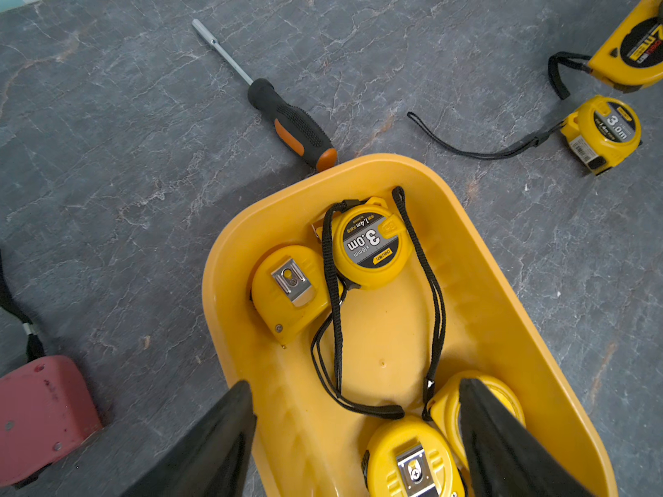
Query: How far am I from the box at pixel (383,348), measured at the fingertips, in cm? Reply in plain English.
Result: Right now, the box at pixel (383,348) is 12.0 cm from the gripper tips.
Query: How far is the clip-up tape measure at pixel (286,288) from my fingertips, in cm? Reply in plain English.
Result: The gap between the jaw tips and the clip-up tape measure at pixel (286,288) is about 10.9 cm.
Query: Distance between end-effector fingertips and the face-up tape measure at pixel (371,244), in cm? Reply in plain English.
Result: From the end effector fingertips to the face-up tape measure at pixel (371,244) it is 11.4 cm.
